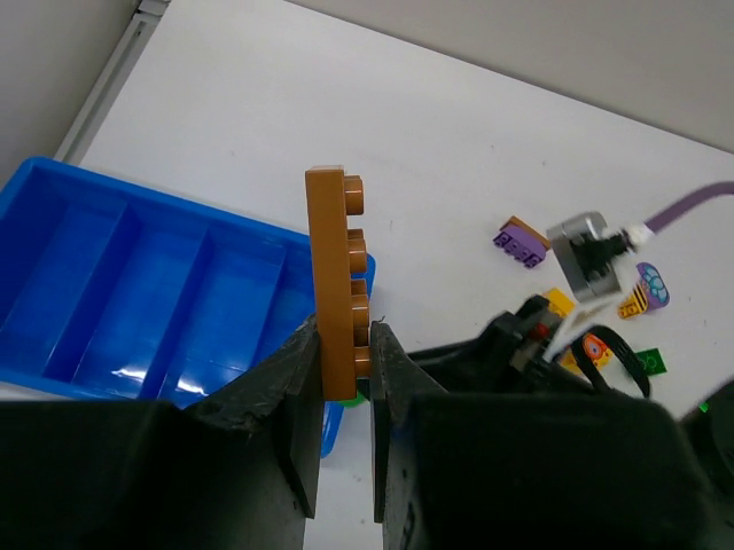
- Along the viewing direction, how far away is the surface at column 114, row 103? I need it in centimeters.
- 55.2cm
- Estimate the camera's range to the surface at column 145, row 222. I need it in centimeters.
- 48.2cm
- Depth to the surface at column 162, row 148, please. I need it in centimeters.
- 53.9cm
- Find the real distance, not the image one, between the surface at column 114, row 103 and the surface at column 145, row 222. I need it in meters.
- 0.187m
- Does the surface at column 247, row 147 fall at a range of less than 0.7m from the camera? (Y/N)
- Y
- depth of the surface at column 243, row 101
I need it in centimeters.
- 58.7cm
